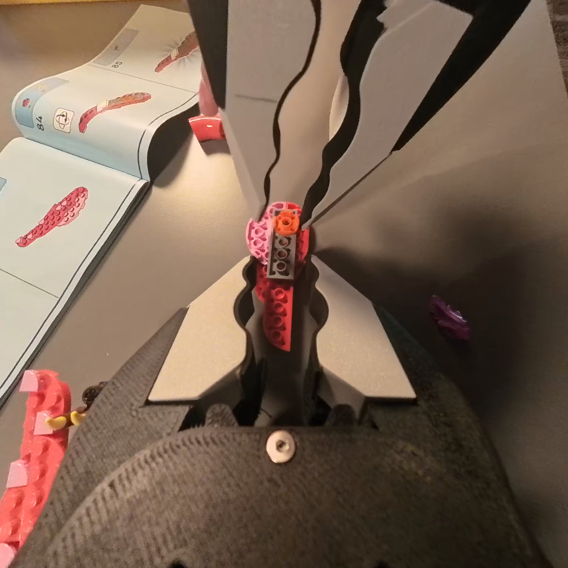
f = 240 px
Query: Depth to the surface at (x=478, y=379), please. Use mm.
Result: around 129 millimetres
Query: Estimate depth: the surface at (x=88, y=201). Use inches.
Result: around 6.9 inches
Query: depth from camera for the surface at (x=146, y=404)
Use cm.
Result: around 6.2 centimetres
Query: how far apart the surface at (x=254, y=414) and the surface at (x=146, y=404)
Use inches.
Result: around 3.2 inches
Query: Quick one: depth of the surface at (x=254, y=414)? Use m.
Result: around 0.131 metres
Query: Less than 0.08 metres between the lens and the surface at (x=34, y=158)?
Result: no
